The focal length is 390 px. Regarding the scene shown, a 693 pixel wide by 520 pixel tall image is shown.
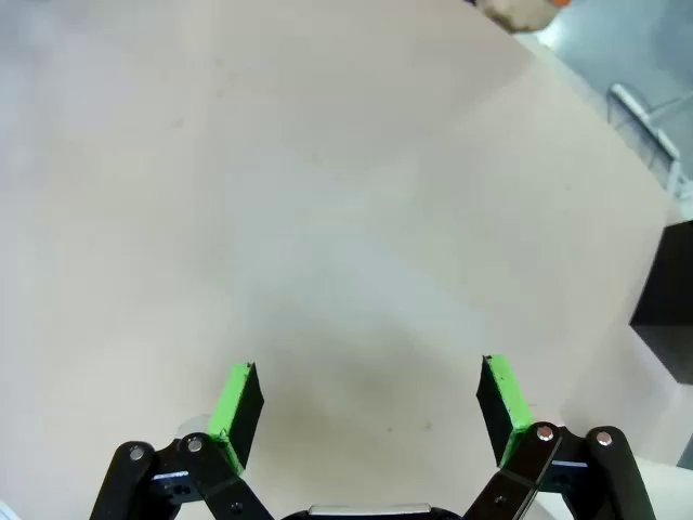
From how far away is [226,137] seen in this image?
0.824 ft

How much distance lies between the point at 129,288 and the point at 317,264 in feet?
0.42

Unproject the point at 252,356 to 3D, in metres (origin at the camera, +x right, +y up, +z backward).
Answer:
(-0.059, -0.055, -0.240)

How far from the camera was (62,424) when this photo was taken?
0.714 feet

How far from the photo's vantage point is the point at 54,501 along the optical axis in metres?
0.21

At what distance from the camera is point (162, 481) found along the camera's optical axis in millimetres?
86

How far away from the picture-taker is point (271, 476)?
0.765 ft

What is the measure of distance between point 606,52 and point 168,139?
1.85 metres

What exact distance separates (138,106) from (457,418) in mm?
320

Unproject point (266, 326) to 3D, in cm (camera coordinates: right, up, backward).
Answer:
(-5.0, -3.6, -24.3)

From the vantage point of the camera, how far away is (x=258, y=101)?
0.26 m

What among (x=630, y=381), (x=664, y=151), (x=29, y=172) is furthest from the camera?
(x=664, y=151)

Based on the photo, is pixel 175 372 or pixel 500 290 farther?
pixel 500 290

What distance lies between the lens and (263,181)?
0.824 ft

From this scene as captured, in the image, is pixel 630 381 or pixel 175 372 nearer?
pixel 175 372

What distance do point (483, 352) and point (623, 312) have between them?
0.14 metres

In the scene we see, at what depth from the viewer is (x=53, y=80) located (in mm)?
238

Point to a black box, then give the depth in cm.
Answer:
(666, 304), 24.5 cm
